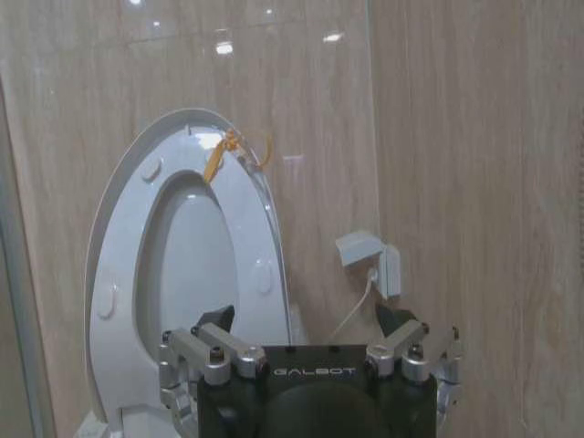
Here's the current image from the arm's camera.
- I'd like the distance from the camera to the wall socket. Give it in cm. Answer in JSON.
- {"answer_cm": 77.7}
- The surface at x=561, y=332 closer than 80cm to the lens? Answer in JSON.
- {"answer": true}
